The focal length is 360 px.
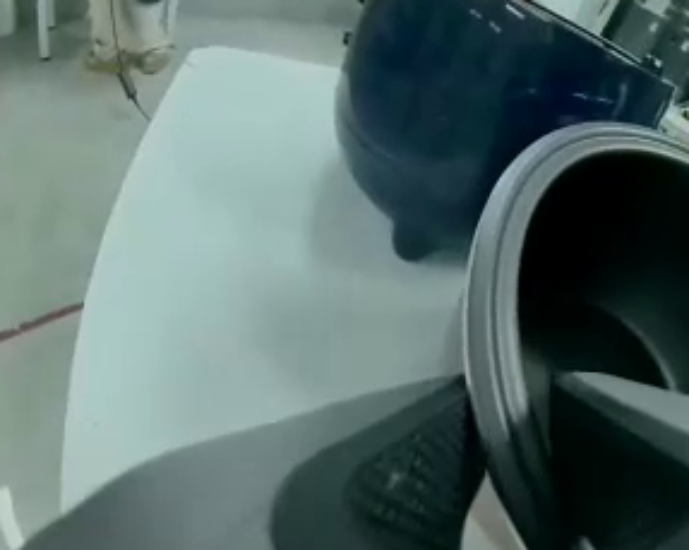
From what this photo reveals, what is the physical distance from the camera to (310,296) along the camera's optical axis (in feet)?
0.873

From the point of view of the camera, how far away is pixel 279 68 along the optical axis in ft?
1.583

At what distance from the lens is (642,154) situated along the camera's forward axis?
0.378 feet

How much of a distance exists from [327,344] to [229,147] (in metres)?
0.218

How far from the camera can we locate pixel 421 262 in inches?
11.86

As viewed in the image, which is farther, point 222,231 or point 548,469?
point 222,231

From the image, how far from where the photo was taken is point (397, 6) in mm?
196

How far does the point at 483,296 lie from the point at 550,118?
0.456 feet

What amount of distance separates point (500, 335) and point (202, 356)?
180 millimetres

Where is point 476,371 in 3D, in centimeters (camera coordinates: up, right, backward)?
(-3.0, 3.7, -10.5)

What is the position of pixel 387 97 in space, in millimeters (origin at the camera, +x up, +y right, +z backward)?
(117, 22, -228)

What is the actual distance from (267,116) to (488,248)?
35.8cm

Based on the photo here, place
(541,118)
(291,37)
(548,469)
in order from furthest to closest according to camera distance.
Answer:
(291,37)
(541,118)
(548,469)

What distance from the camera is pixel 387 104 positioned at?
23.0 centimetres

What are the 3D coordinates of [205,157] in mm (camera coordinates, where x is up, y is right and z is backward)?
(99, -130, -338)

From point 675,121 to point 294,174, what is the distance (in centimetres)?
200.1

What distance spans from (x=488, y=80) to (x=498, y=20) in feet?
0.115

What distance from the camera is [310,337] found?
246mm

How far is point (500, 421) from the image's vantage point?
10.0 centimetres

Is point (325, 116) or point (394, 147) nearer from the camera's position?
point (394, 147)

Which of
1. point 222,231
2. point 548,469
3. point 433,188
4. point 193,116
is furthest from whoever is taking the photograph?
point 193,116

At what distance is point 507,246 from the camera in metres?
0.109

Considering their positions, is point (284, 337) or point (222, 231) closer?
point (284, 337)
